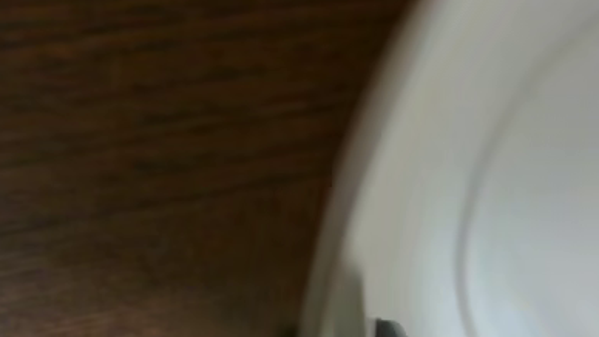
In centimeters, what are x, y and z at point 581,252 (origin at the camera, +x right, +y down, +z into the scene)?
(6.3, 1.9, 10.8)

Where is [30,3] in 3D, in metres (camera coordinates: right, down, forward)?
(-0.044, -0.027, 0.083)

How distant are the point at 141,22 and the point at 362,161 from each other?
47 millimetres

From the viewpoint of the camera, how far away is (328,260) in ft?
0.343

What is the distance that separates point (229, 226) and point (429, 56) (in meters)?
0.051

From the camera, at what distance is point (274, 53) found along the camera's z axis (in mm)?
91

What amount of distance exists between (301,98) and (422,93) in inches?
0.91

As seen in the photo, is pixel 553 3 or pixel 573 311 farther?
pixel 573 311

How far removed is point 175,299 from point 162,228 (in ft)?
0.051

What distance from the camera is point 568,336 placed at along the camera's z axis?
11.6 centimetres

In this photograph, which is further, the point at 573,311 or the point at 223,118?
the point at 573,311

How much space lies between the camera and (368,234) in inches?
4.01

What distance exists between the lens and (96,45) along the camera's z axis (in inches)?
3.40

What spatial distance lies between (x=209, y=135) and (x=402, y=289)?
0.168ft

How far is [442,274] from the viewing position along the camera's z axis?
106 mm

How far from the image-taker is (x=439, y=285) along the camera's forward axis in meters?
0.106

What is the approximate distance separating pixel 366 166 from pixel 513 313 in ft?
0.164

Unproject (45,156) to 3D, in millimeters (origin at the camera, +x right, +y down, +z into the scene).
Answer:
(-45, -2, 91)

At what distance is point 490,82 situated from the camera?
0.095 meters

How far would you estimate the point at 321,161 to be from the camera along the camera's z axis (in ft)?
0.322
